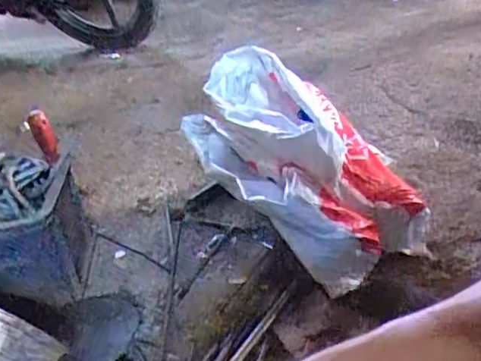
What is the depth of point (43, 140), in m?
0.827
